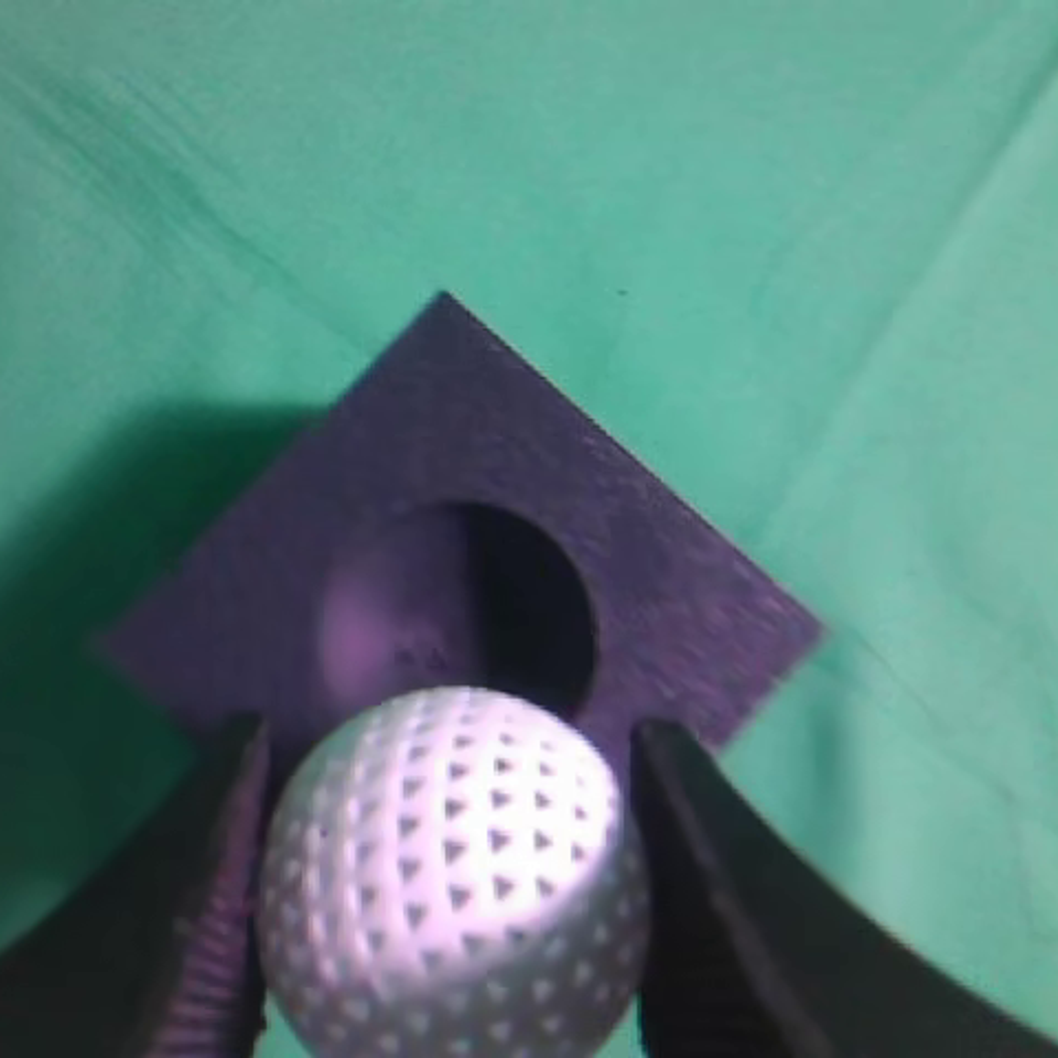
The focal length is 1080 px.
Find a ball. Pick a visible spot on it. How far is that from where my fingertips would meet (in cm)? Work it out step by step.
Where the fingertips would meet: at (446, 715), depth ~ 12.1 cm
Ball: at (457, 878), depth ~ 9.4 cm
Ahead = object depth - fingertip depth = 9.4 - 12.1 = -2.7 cm
Right of the fingertips ~ 0.1 cm
Down from the fingertips ~ 0.8 cm
Total distance = sqrt(ahead**2 + right**2 + down**2) = sqrt((-2.7)**2 + 0.1**2 + 0.8**2) = 2.8 cm
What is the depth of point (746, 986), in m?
0.072
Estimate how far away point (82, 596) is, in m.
0.256
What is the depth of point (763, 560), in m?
0.251
